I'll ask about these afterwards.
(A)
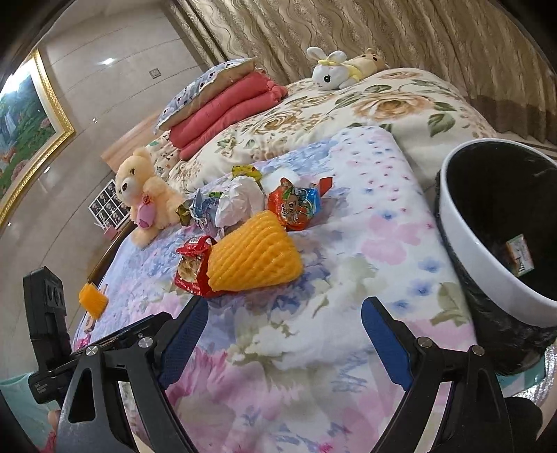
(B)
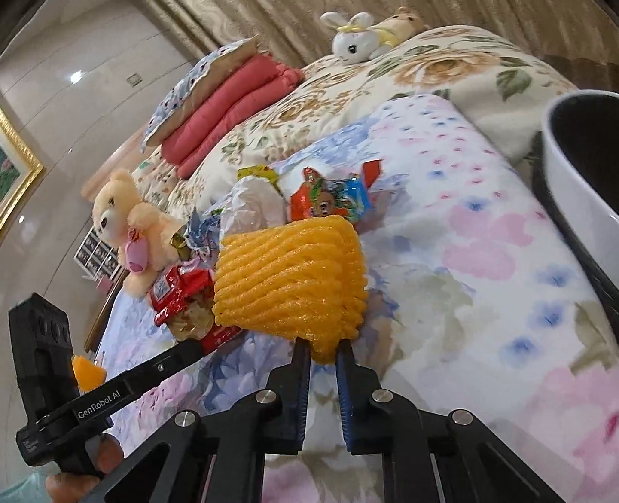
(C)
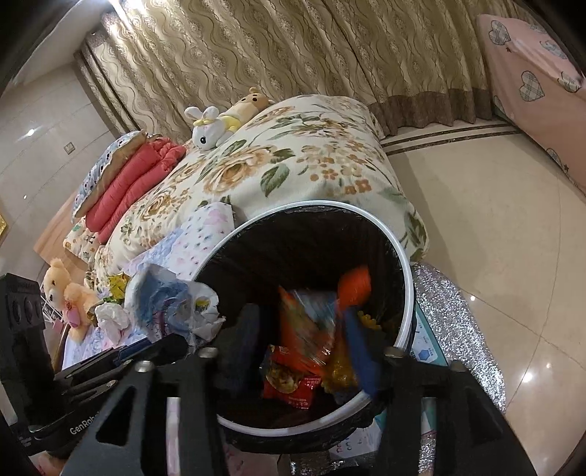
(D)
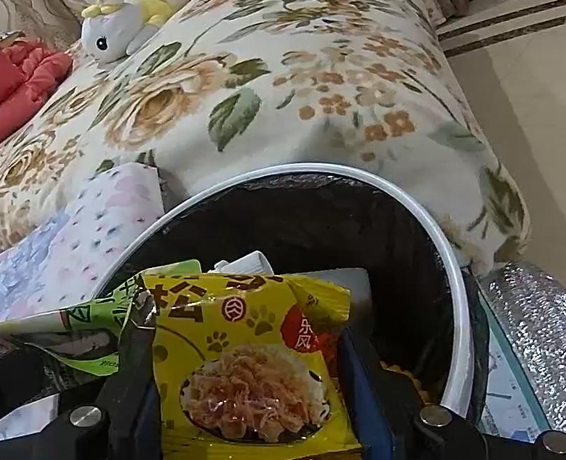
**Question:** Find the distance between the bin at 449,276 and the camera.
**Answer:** Looks like 0.144 meters.

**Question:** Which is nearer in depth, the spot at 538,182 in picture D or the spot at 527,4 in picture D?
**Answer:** The spot at 538,182 in picture D sits closer.

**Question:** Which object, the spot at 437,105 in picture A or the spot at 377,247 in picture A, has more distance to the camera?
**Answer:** I think the spot at 437,105 in picture A.

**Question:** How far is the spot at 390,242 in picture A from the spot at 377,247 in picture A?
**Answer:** About 0.013 meters.

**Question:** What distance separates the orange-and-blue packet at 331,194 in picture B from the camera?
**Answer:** The camera is 0.181 meters from the orange-and-blue packet at 331,194 in picture B.

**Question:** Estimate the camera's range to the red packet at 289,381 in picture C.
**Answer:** Estimated at 0.210 meters.

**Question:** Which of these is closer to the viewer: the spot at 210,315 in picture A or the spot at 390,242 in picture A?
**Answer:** The closer one is the spot at 390,242 in picture A.

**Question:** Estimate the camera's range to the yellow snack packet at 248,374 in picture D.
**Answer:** That's 0.094 meters.

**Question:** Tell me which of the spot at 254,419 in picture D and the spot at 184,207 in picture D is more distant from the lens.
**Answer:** The spot at 184,207 in picture D is further.

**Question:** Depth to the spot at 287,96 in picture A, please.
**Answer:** Close to 0.991 meters.

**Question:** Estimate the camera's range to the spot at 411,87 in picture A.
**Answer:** 0.363 meters.

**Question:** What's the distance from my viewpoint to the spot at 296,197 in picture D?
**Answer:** 0.225 meters from the camera.

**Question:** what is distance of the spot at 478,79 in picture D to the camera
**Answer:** About 1.030 meters.

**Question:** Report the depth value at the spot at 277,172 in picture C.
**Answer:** Maybe 0.383 meters.

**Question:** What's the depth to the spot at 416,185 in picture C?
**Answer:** Roughly 0.900 meters.

